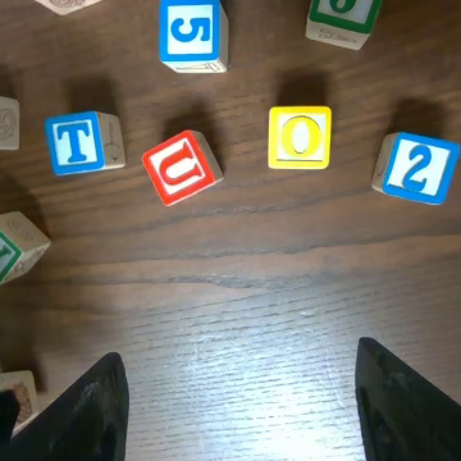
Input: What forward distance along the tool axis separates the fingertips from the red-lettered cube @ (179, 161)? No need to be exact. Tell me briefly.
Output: 136 millimetres ahead.
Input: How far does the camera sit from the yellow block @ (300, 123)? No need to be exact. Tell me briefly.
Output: About 200 millimetres.
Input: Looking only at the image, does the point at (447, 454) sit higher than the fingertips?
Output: No.
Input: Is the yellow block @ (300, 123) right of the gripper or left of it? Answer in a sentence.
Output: For the yellow block @ (300, 123), it's right.
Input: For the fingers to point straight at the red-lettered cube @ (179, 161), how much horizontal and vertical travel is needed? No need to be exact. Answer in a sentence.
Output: The offset is 26 millimetres to the left and 14 millimetres up.
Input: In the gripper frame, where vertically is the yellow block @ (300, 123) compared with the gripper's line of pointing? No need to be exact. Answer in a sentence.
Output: Offset is 34 millimetres up.
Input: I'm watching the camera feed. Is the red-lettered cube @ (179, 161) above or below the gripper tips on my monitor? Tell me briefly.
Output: In the image, the red-lettered cube @ (179, 161) is above the gripper tips.
